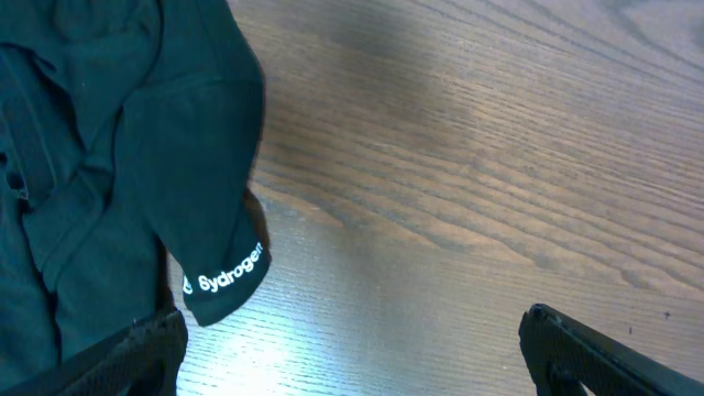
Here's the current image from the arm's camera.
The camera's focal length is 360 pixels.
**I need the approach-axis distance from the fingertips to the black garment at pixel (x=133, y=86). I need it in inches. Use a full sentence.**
Projected onto the approach axis, the distance from the fingertips to the black garment at pixel (x=133, y=86) comes to 7.1in.

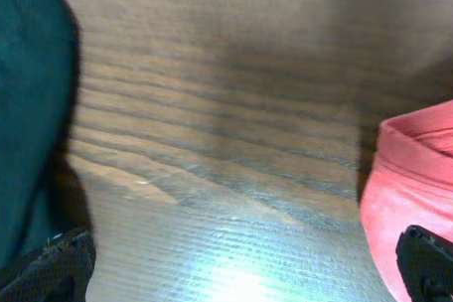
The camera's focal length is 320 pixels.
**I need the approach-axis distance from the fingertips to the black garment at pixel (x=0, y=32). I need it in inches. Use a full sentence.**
Projected onto the approach axis, the distance from the fingertips to the black garment at pixel (x=0, y=32) comes to 5.4in.

